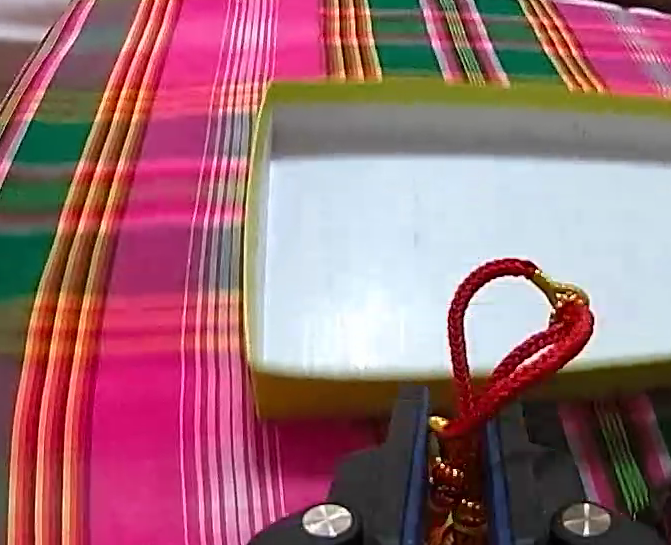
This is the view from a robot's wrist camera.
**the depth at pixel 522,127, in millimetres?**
About 290 millimetres

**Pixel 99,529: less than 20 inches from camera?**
Yes

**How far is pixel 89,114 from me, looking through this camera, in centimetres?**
About 30.1 centimetres

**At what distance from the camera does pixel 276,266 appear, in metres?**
About 0.243 metres

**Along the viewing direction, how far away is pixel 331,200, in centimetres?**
About 26.6 centimetres

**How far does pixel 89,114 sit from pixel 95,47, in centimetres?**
About 6.8 centimetres

